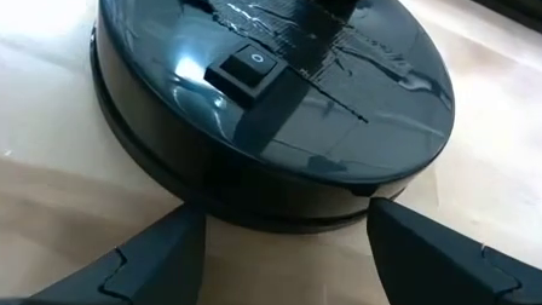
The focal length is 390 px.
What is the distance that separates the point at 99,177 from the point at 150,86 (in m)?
0.033

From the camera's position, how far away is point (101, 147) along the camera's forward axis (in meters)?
0.113

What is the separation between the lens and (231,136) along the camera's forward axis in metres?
0.093

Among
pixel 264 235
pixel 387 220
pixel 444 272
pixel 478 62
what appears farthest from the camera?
pixel 478 62

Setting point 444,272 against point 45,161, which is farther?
point 45,161

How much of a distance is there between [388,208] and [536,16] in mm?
258

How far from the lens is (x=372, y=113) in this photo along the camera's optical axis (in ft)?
0.382

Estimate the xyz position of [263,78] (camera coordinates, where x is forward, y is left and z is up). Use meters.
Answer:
(0.107, 0.002, 0.020)

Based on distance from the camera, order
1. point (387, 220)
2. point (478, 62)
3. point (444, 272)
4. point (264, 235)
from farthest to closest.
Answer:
point (478, 62)
point (264, 235)
point (387, 220)
point (444, 272)

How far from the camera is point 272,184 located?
9.7cm

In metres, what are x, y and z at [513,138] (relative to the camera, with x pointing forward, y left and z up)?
(0.191, -0.116, 0.007)

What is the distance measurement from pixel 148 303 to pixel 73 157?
6.1cm

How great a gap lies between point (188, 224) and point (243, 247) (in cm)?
3.0

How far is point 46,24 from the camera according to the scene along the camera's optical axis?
13.0 cm

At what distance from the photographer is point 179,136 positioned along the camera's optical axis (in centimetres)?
9.5

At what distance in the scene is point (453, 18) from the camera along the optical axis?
24.0 cm

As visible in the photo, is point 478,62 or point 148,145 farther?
point 478,62

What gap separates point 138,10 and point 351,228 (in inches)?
3.58

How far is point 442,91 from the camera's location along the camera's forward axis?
0.453ft

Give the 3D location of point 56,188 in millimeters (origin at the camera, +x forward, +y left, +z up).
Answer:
(102, 57, -9)

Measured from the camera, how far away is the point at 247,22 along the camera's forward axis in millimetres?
117

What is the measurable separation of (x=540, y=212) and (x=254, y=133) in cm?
14.0

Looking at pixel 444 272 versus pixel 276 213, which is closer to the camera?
pixel 444 272
